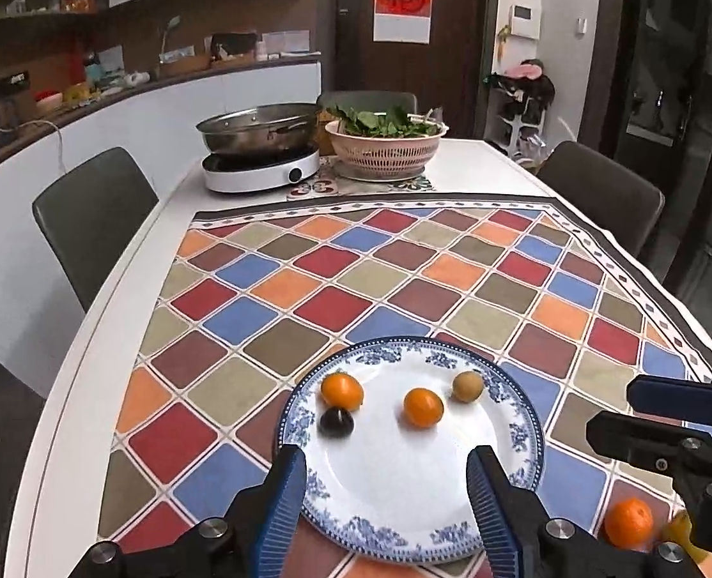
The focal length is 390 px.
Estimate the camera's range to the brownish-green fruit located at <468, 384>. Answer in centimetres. 32.5 centimetres
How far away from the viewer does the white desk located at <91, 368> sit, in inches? 15.0 inches
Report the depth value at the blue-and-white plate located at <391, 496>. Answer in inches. 10.3 inches
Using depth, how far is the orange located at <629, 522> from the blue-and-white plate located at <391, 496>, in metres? 0.186 metres
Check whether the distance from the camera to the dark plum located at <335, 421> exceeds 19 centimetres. Yep
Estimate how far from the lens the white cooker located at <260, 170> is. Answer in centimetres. 71.0 centimetres
